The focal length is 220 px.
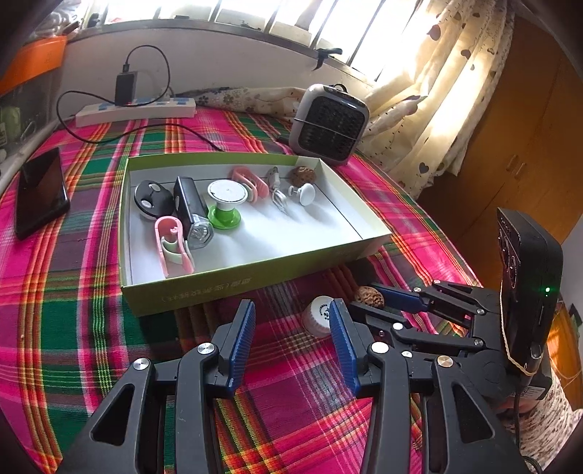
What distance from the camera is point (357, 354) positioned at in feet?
0.242

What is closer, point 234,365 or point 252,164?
point 234,365

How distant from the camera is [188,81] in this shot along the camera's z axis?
373 millimetres

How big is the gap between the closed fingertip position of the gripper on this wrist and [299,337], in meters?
0.035

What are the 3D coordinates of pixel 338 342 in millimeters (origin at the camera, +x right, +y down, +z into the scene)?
(21, 42, 92)

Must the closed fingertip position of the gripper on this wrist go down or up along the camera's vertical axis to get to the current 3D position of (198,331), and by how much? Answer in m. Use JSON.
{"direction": "down", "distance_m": 0.018}

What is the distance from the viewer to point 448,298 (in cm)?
15.0

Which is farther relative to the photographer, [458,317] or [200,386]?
[458,317]

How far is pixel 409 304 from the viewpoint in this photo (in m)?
0.168

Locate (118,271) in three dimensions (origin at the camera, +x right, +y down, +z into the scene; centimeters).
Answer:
(-12.5, 1.7, 12.7)

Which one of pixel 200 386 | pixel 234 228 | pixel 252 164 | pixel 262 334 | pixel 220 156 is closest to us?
pixel 200 386

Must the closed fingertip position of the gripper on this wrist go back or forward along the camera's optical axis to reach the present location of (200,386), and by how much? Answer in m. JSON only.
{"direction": "back", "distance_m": 0.074}

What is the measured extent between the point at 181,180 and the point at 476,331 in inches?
10.17

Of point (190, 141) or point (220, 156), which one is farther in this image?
point (190, 141)

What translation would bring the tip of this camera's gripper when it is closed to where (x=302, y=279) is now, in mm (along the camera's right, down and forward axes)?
(10, -8, 56)

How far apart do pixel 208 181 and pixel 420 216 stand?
39.2 centimetres

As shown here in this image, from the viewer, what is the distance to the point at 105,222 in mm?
146

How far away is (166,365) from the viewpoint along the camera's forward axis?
0.223 feet

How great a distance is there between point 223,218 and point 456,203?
1070 millimetres

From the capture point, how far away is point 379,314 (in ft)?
0.494

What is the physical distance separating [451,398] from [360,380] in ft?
0.110

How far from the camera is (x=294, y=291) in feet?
0.577

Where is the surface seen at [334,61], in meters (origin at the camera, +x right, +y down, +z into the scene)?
(0.123, -0.535, 0.470)

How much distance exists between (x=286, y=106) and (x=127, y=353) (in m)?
0.553

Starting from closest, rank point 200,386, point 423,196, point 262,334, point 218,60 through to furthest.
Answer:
point 200,386
point 262,334
point 218,60
point 423,196

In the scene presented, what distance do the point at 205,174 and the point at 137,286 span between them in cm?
15.9

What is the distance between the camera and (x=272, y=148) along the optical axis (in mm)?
346
